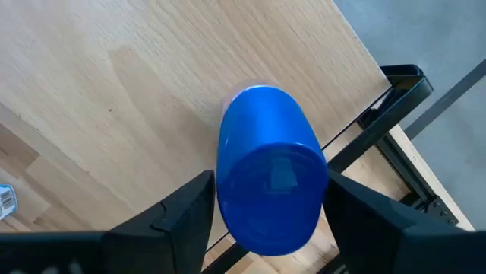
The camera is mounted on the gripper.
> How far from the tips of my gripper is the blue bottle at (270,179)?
1.1 inches
